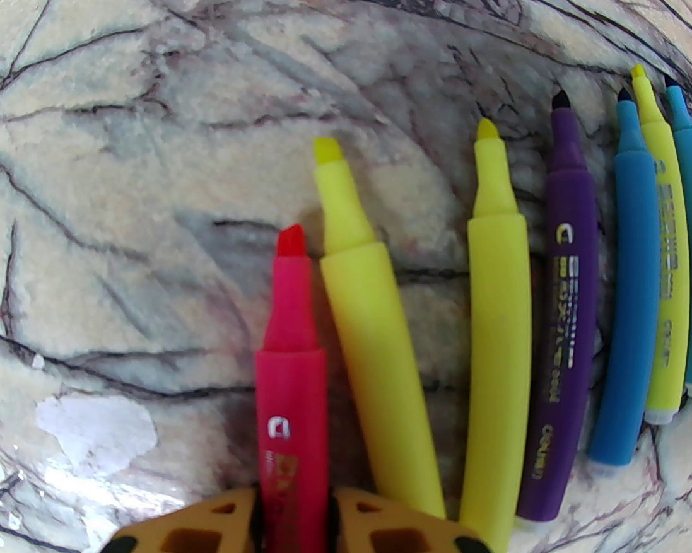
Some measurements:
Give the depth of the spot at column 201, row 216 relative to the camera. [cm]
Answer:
9.5 centimetres
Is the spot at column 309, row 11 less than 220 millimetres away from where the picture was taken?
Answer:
yep
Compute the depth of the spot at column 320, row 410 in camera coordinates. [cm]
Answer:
8.3 centimetres
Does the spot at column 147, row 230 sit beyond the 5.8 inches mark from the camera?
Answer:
nope
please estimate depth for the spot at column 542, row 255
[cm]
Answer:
10.6 centimetres
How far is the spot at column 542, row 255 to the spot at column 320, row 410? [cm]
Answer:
7.1 centimetres
